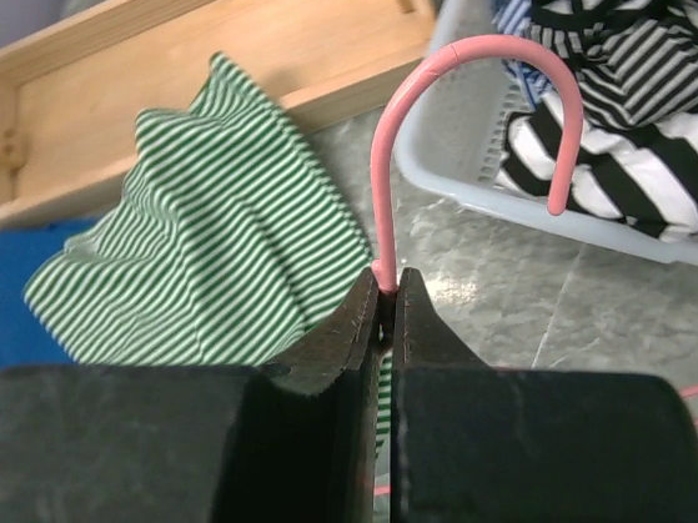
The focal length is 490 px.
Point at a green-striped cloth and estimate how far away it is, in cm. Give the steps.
Pixel: (231, 245)
Opposite edges: (65, 347), (312, 153)
Apparent size = √((312 - 65)² + (347 - 153)²) = 314 px
Actual size ≈ 31.1 cm
Depth = focal length · actual size / apparent size = 490 · 31.1 / 314 = 48.5 cm
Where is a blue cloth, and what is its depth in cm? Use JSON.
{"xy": [26, 342], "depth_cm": 49.7}
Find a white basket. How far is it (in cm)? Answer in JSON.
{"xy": [451, 135], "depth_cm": 41.3}
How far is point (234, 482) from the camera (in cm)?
3.3
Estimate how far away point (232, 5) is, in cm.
59.0
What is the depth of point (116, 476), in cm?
3.0
